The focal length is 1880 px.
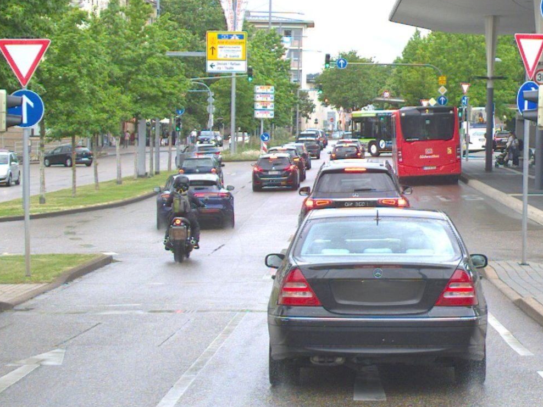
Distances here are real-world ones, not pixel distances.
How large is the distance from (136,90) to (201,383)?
59.6m

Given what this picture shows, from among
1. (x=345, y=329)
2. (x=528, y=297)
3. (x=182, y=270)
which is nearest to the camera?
(x=345, y=329)

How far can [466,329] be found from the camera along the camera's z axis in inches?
528

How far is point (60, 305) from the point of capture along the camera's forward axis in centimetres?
2441

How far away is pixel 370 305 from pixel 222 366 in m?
3.32

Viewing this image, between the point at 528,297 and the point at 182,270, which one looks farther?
the point at 182,270

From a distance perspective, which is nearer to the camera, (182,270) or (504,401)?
(504,401)

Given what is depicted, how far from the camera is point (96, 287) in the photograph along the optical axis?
27.6 metres

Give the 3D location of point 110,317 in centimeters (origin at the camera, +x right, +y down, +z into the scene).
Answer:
(-191, 135, 2245)

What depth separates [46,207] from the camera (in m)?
57.6

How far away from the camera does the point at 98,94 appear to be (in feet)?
202

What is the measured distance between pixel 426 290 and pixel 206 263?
1969 centimetres

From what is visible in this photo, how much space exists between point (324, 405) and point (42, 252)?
22.5 metres

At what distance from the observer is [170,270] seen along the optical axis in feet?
104

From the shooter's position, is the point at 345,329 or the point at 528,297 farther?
the point at 528,297

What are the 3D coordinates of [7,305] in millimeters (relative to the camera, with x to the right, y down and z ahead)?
(-3223, 1238, 23220)

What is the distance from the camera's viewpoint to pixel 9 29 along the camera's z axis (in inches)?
1224

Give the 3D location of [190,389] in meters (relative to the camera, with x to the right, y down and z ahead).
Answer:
(-0.63, 1.43, 14.58)

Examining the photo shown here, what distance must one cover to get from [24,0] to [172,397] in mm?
18067

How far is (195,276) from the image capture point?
29.9 meters

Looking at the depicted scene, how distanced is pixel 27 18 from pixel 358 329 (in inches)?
730

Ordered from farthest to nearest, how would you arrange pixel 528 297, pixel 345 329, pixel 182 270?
pixel 182 270 → pixel 528 297 → pixel 345 329

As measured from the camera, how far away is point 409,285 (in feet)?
44.2
